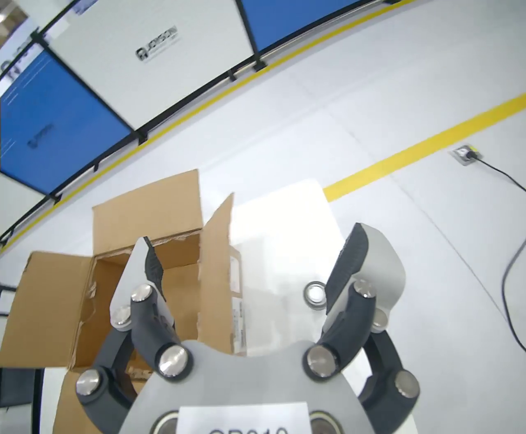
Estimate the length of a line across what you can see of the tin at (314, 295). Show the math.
True span ≈ 5.1 cm
Endpoints: (314, 281), (314, 309)
Span in pixels = 309 - 281 = 28 px
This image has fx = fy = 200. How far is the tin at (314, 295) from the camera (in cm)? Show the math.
Depth = focal length × true span / span in pixels = 200 × 5.1 / 28 = 36.4 cm
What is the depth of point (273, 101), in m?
1.644
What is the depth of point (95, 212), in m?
0.457
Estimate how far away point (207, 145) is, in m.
1.702
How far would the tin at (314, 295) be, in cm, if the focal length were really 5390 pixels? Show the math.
Depth = focal length × true span / span in pixels = 5390 × 5.1 / 28 = 981.7 cm
